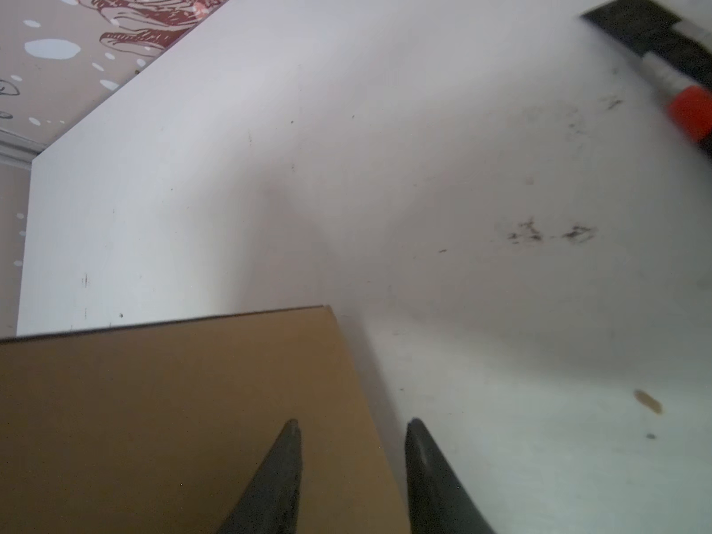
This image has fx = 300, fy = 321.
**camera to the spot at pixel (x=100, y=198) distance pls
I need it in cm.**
36.2 centimeters.

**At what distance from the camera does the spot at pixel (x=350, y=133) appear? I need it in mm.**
193 millimeters.

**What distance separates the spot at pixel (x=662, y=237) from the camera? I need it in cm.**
11.9 centimeters.

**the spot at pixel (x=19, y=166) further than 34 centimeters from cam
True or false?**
True.

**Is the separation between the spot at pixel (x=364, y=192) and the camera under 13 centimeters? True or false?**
False.

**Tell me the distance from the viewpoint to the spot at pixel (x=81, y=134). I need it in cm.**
40.7 centimeters.

